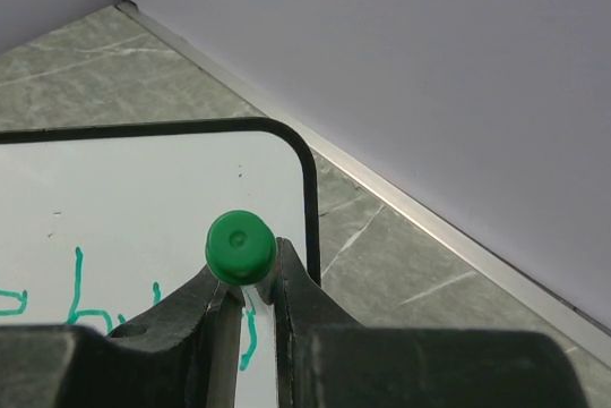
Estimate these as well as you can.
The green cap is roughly 14 mm across.
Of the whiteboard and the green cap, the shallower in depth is the green cap.
